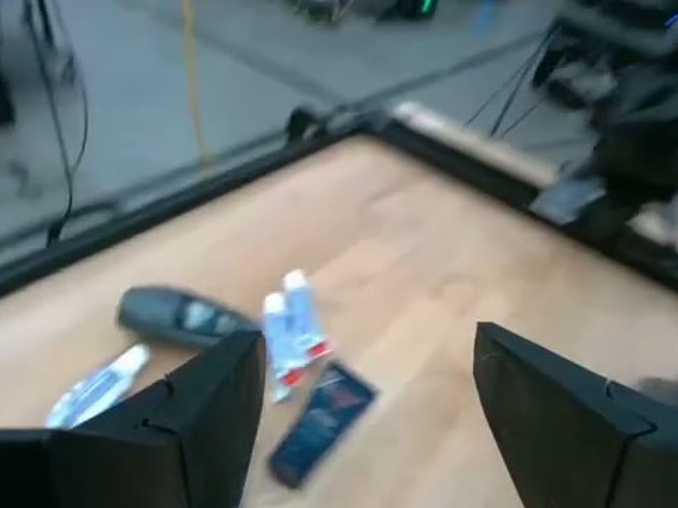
The point at 479,98 has a depth from the camera of 3297mm.
The white tubes located at 287,332 is at a depth of 374mm.
The black key fob located at 188,313 is at a depth of 350mm.
The distance of the white tubes located at 287,332 from the point at 81,333 is about 167mm.
Between the point at 133,477 and the point at 69,47, the one closer to the camera is the point at 133,477.
The depth of the point at 98,33 is 3099mm.
Measured from the camera, the point at 284,332 is 373mm away.
Of the two, the point at 582,487 and the point at 81,333, the one nearest the camera is the point at 582,487.
